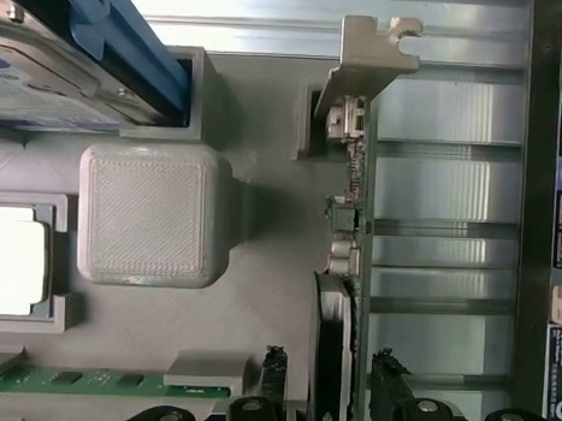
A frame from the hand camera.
(1) Is the gray holder at (x=241, y=212) at a shallower depth than the gpu at (x=343, y=230)? Yes or no?
Solution: no
(2) Answer this for the image: the spot at (x=315, y=385) closer to the camera than the spot at (x=271, y=43)? Yes or no?
Solution: yes
(3) Please tell me the depth of the spot at (x=206, y=24) as seen from the camera. Use a full sentence.
Solution: From the look of it, the spot at (x=206, y=24) is 24.2 cm from the camera.
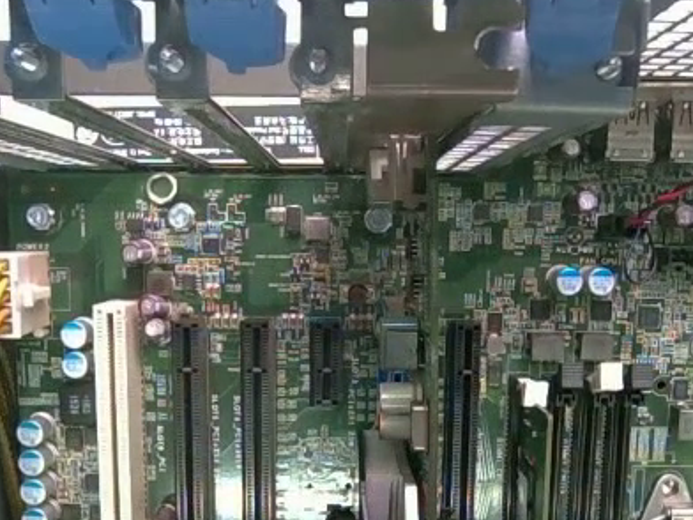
(4) Please tell me the depth of the motherboard at (x=273, y=269) as seen from the camera. Use a full sentence.
Solution: From the look of it, the motherboard at (x=273, y=269) is 20.9 cm from the camera.
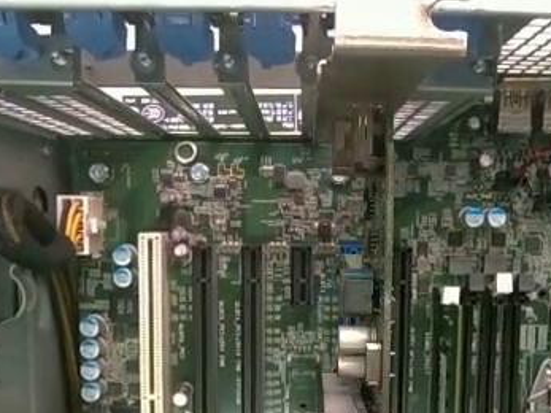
(5) Please tell me the depth of the spot at (x=83, y=126) as seen from the camera. Use a full sentence.
Solution: From the look of it, the spot at (x=83, y=126) is 23.1 cm from the camera.
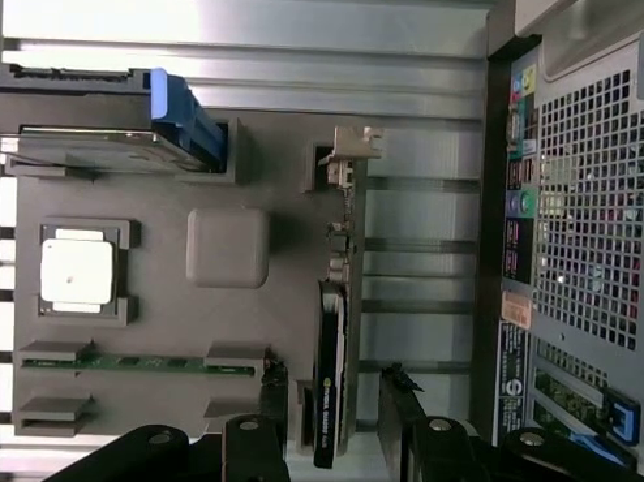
(6) Please tell me the depth of the case at (x=600, y=209) as seen from the camera. Use a full sentence.
Solution: From the look of it, the case at (x=600, y=209) is 22.2 cm from the camera.
